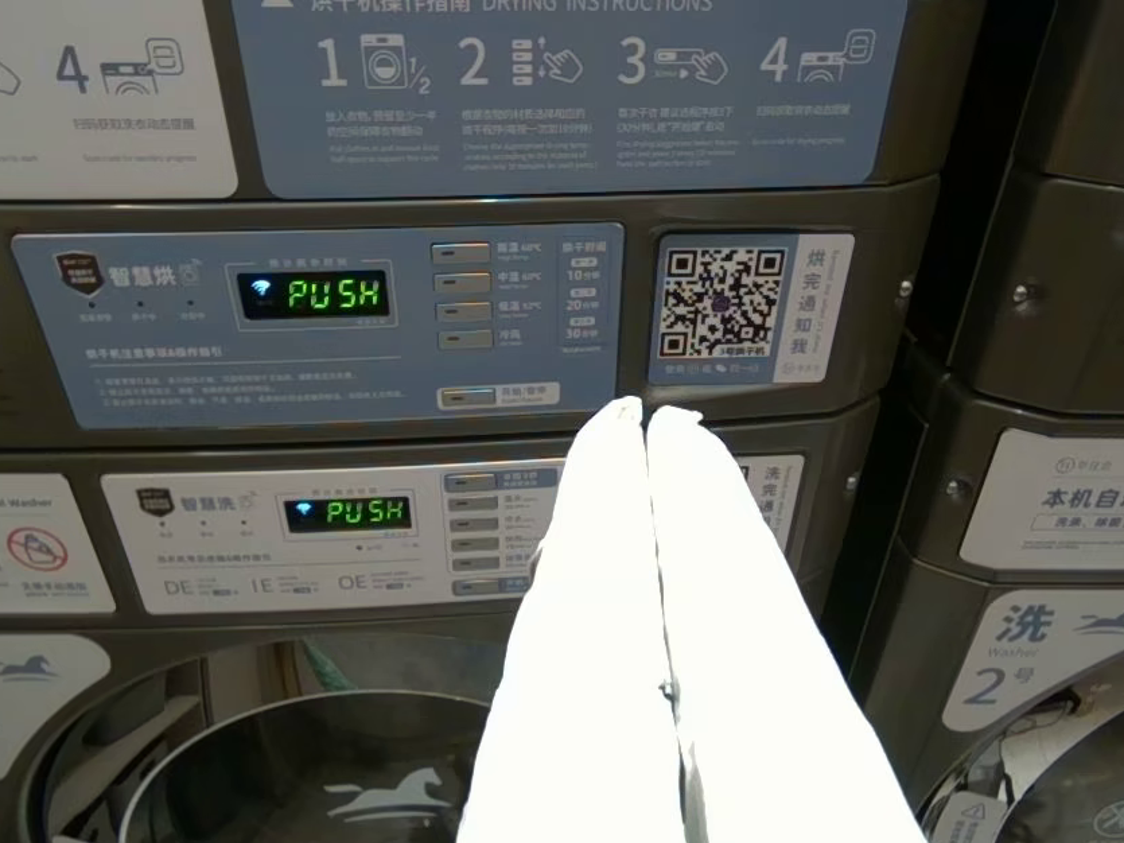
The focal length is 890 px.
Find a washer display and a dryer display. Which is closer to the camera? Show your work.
Washer display: at (347, 512), depth ≈ 50.6 cm
Dryer display: at (312, 292), depth ≈ 42.6 cm
Compare the depths: 42.6 < 50.6
Answer: dryer display
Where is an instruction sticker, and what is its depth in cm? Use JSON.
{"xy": [570, 93], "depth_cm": 38.2}
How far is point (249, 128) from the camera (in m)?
0.38
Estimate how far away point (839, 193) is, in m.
0.43
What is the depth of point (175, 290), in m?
0.42
